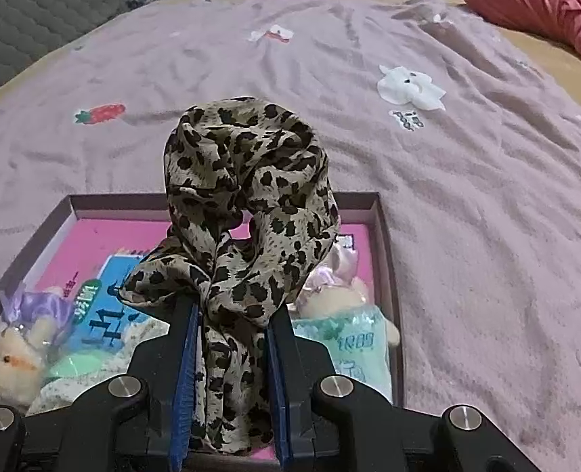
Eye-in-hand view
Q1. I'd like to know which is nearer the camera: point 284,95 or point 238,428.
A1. point 238,428

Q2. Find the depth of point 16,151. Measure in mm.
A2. 468

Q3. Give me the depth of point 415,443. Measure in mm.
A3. 69

